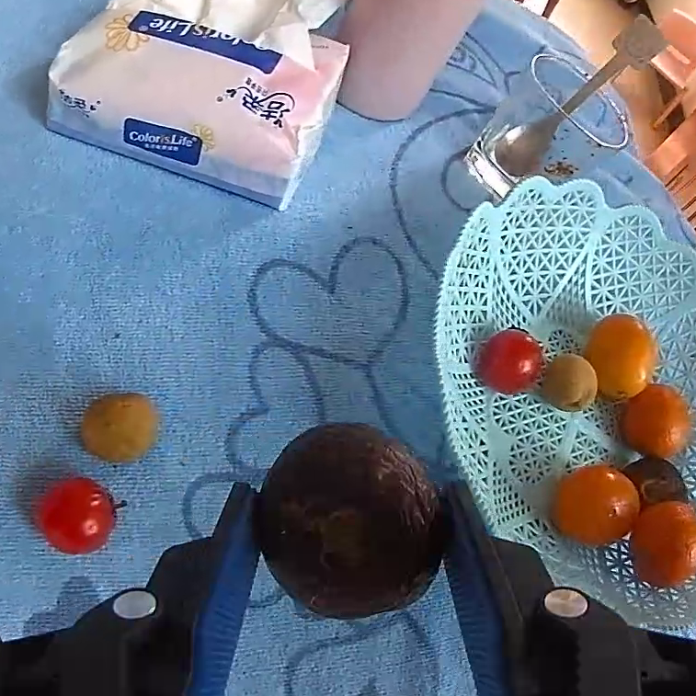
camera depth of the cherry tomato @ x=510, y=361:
24.3cm
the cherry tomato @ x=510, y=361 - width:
3.1cm
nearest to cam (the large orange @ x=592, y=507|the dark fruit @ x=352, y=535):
the dark fruit
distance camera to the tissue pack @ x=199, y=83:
21.3cm
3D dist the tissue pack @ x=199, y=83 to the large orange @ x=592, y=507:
24.6cm
